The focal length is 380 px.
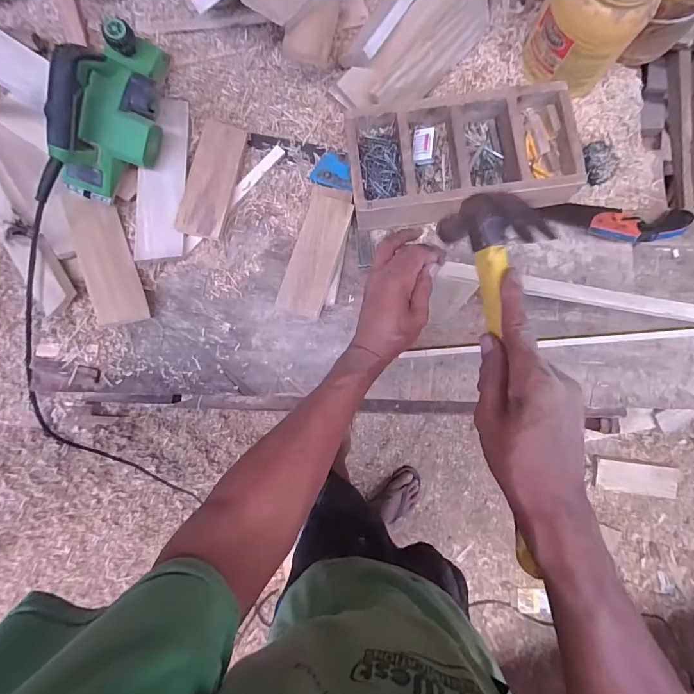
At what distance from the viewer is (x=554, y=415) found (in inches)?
10.50

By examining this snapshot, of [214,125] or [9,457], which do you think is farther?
[9,457]

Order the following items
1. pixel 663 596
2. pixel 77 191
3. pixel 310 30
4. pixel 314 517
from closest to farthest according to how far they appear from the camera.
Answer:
pixel 310 30, pixel 77 191, pixel 314 517, pixel 663 596

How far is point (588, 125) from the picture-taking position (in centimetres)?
68.2

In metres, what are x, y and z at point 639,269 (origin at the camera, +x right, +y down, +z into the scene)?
(0.528, -0.141, 0.651)

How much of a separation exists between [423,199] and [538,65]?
0.342m

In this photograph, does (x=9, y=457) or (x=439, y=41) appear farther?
(x=9, y=457)

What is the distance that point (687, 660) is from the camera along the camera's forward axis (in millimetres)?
1260

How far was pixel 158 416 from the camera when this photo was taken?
1108mm

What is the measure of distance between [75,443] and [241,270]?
61.5 cm

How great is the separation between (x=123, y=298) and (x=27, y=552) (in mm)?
803

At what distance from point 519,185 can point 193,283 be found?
57.9 cm

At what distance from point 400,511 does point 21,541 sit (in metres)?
1.017

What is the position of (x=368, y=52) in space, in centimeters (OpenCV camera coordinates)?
(3.7, -48.7, 60.7)

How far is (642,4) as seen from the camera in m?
0.499

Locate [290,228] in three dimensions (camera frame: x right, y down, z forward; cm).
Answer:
(-10.0, -21.8, 69.4)

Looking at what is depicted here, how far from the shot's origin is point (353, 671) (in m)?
0.341

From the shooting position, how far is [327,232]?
64.5cm

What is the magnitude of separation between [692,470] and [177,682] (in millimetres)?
1660

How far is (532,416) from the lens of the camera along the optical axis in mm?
269

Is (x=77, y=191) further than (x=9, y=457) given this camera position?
No

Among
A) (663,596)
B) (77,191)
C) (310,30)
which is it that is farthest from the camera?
(663,596)

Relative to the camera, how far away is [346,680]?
0.329 meters
